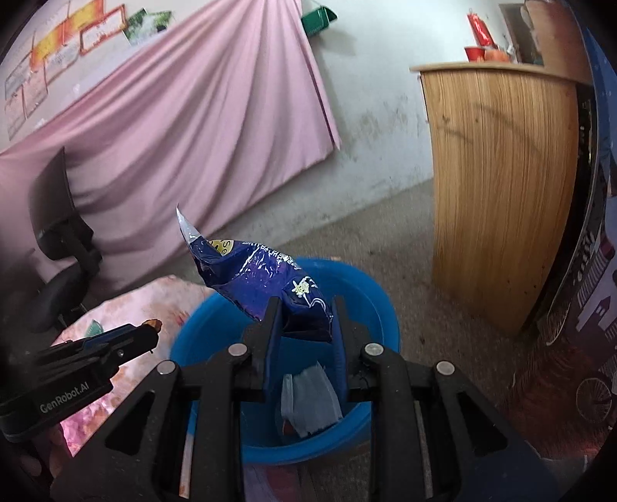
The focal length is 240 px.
Does the camera see point <198, 173> from a shorter distance than point <465, 349>?
nope
How far off is point <265, 92> from whoever took this picture (cm)? Roughly is fine.
around 87 cm
Where along the depth axis is point <138, 124>, counting from the camera (cm)? Roughly is fine.
around 75 cm
what is distance of point <223, 276> to the camera
Use cm. Roughly is fine.
around 15 cm
Identify the one closer to the camera: point <329, 216> or point <475, 143>.
point <475, 143>
Can you estimate how far point <198, 173> is from point <265, 92> (cm)? Roughly is fine.
around 47 cm
